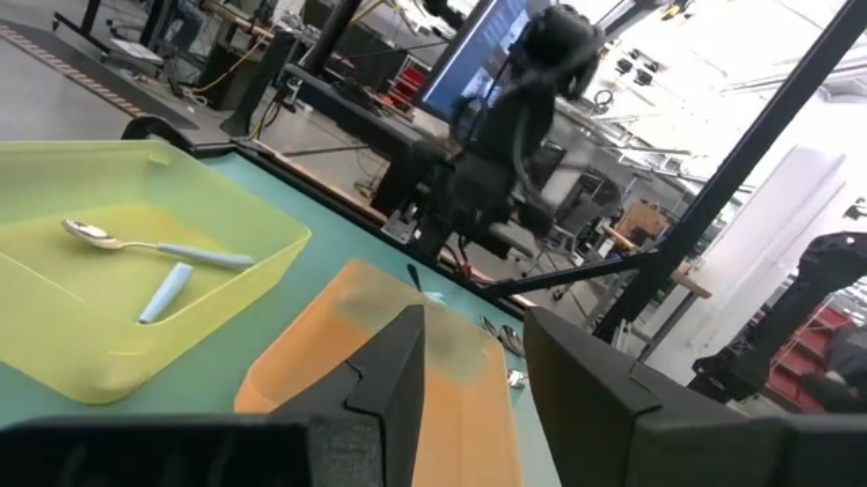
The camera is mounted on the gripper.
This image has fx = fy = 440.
**How far off is the silver spoon at <91, 234> from the hand's fingertips? [millimeters]**
Measured from the fingertips, the silver spoon at <91, 234> is 393 mm away.

**From the fingertips, how far forward (along the gripper axis) is the teal handle at <230, 261>? [millimeters]**
Along where the gripper points, the separation between its tips and the teal handle at <230, 261> is 316 mm.

**lateral delta fingertips to the teal handle at <230, 261>
[millimeters]**
I need to move sideways to line up with the teal handle at <230, 261>, and the move is 221 mm left.

